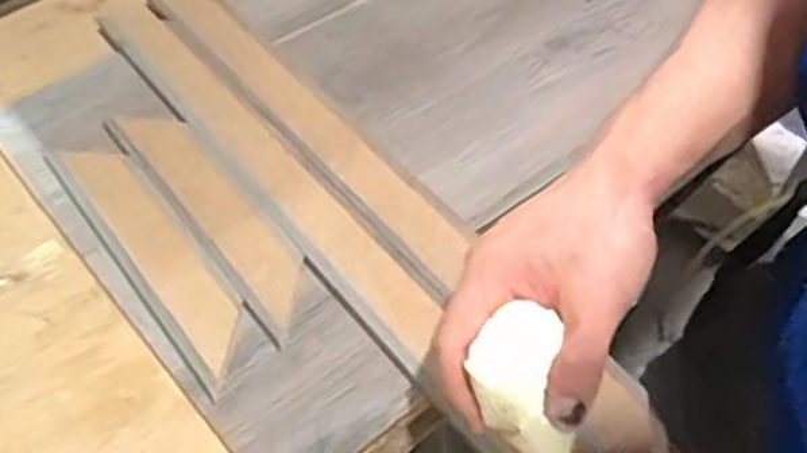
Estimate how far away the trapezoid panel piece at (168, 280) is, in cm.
49.0
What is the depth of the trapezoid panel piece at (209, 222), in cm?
50.7
